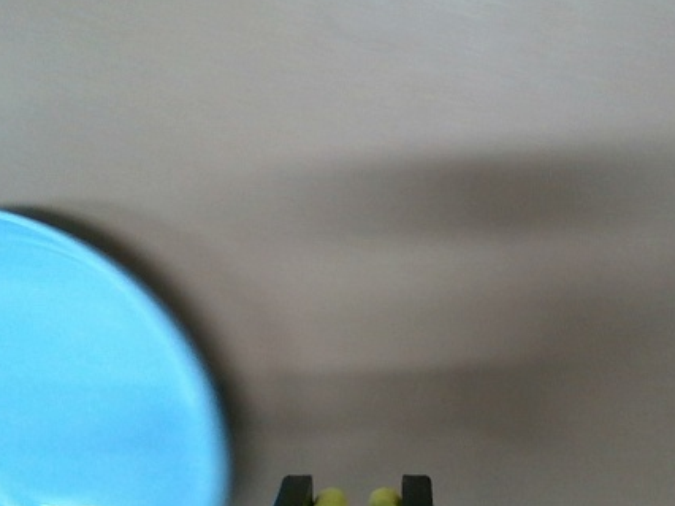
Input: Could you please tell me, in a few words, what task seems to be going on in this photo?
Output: Moving a gripper near a round object
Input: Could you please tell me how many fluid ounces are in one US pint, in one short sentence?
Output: There are 16 US fluid ounces in one US pint.
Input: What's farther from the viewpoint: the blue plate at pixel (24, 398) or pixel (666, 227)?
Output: blue plate at pixel (24, 398)
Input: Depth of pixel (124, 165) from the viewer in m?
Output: 0.254
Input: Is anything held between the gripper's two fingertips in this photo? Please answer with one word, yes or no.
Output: No
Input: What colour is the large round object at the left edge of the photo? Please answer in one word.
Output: Blue
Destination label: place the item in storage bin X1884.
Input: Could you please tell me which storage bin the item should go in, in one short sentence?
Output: The item should go in storage bin X1884.
